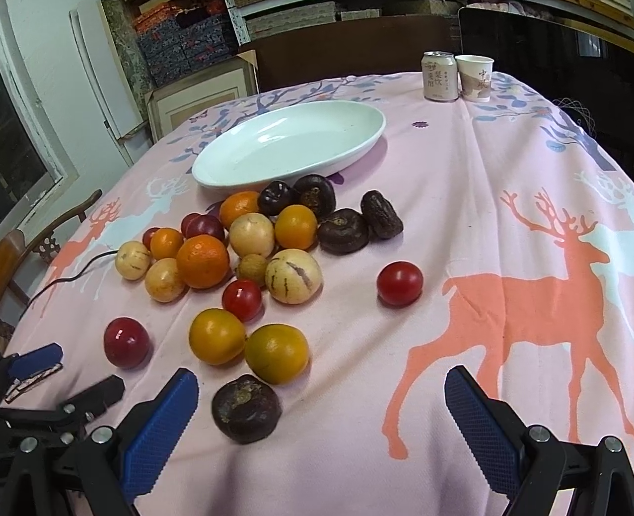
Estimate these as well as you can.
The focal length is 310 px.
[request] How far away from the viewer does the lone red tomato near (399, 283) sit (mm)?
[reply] 190
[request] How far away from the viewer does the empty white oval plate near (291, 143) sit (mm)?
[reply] 417
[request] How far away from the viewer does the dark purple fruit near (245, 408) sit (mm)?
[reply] 150
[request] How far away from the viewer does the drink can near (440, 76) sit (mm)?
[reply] 434
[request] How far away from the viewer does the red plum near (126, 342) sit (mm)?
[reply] 195
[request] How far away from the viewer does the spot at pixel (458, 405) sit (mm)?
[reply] 92
